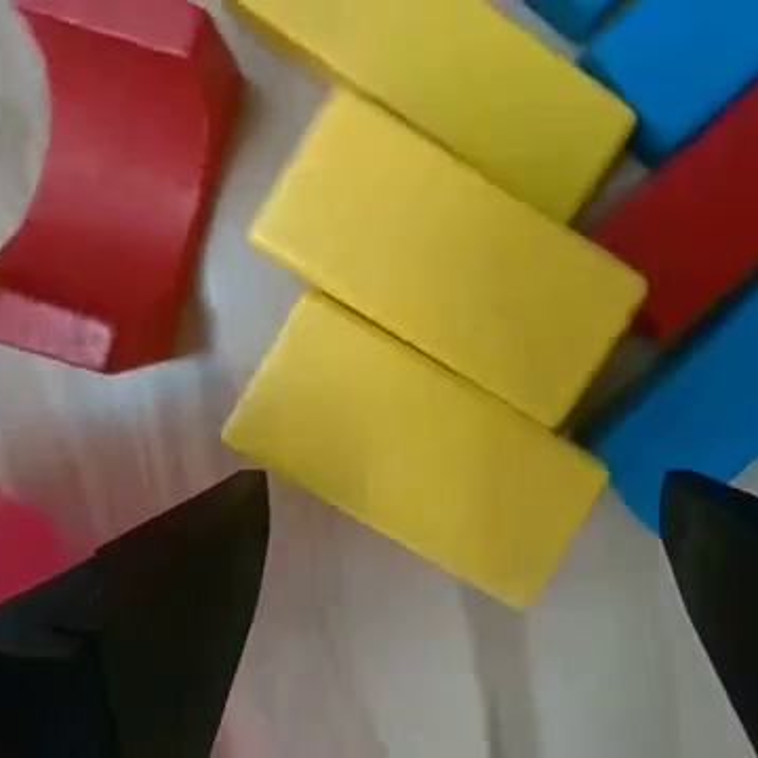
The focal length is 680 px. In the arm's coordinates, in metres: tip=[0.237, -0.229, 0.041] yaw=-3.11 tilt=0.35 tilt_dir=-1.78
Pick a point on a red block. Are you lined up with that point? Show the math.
Red block: at (719, 209)
Spot straight below the gripper: (454, 500)
Error right in the picture ≈ 0.052 m
Error up in the picture ≈ 0.051 m
Picture right, in the arm's axes = (cos(yaw), sin(yaw)) = (cos(-3.11), sin(-3.11)) = (-1.000, -0.032)
Picture up, in the arm's axes = (-sin(yaw), cos(yaw)) = (0.032, -1.000)
Move = error right * picture right + error up * picture up = 0.052 * (-1.000, -0.032) + 0.051 * (0.032, -1.000) = (-0.050, -0.053) m
Goal = tip + move = (0.237, -0.229) + (-0.050, -0.053) = (0.187, -0.282) m
Distance to move = sqrt((-0.050)^2 + (-0.053)^2) = 0.073 m
Lined up (within 0.02 m)? 0.073 >= 0.02, so no
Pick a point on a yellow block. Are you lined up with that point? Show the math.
Yellow block: at (358, 420)
Spot straight below the gripper: (454, 500)
Error right in the picture ≈ -0.016 m
Error up in the picture ≈ 0.013 m
Picture right, in the arm's axes = (cos(yaw), sin(yaw)) = (cos(-3.11), sin(-3.11)) = (-1.000, -0.032)
Picture up, in the arm's axes = (-sin(yaw), cos(yaw)) = (0.032, -1.000)
Move = error right * picture right + error up * picture up = -0.016 * (-1.000, -0.032) + 0.013 * (0.032, -1.000) = (0.016, -0.012) m
Goal = tip + move = (0.237, -0.229) + (0.016, -0.012) = (0.253, -0.241) m
Distance to move = sqrt(0.016^2 + (-0.012)^2) = 0.02000 m
Lined up (within 0.02 m)? 0.02000 >= 0.02, so no
